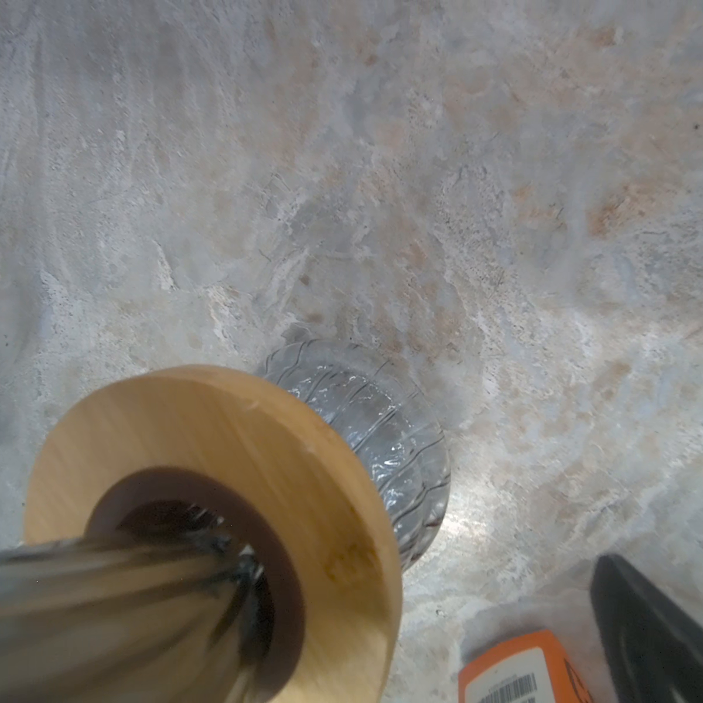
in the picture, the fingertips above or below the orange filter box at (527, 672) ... above
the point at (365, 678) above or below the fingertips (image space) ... below
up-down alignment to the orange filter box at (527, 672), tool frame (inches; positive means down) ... 4.2
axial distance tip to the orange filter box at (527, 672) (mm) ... 33
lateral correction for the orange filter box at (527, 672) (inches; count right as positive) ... 2.1
